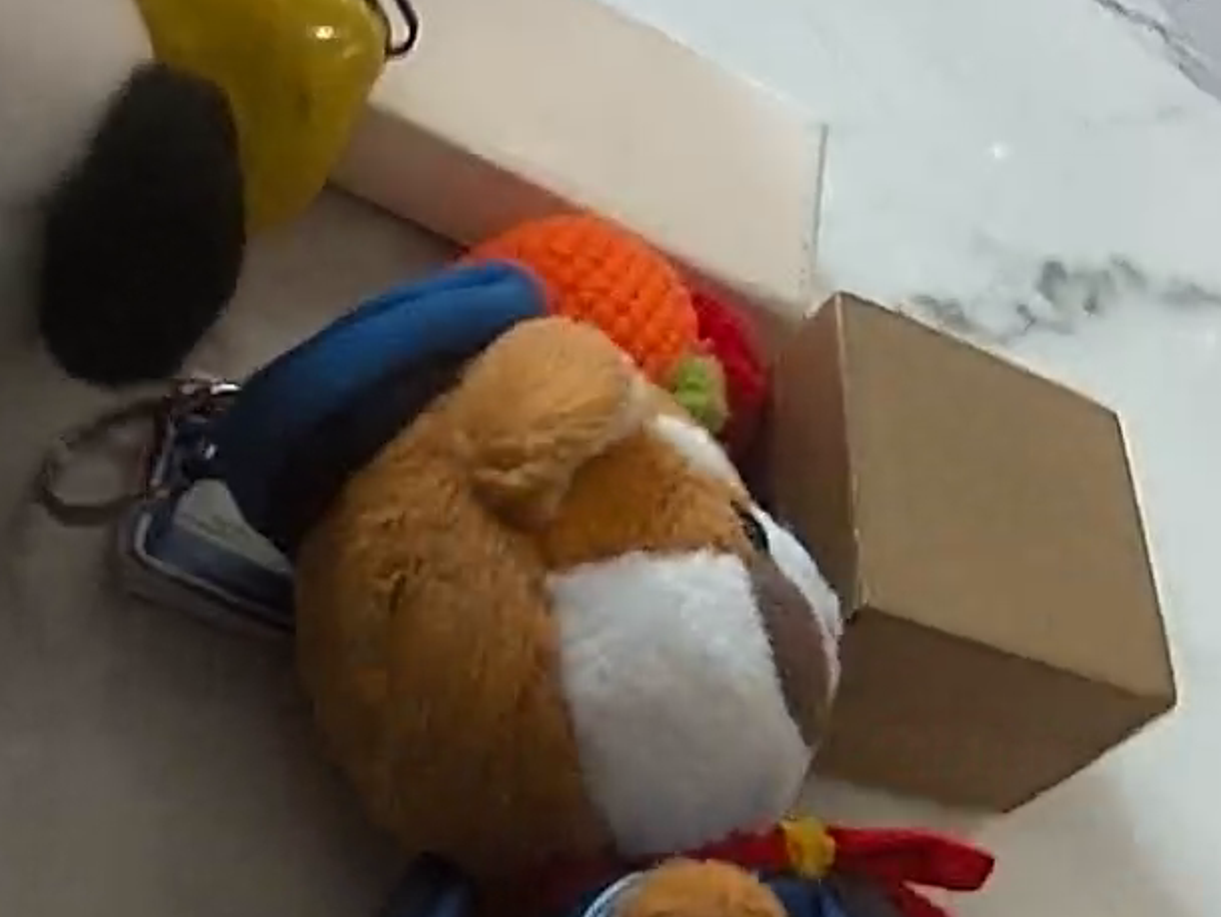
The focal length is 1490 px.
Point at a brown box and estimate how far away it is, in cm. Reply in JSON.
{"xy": [969, 507], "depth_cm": 20.3}
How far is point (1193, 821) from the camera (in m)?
0.266
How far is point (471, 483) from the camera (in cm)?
15.0
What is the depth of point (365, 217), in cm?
23.7
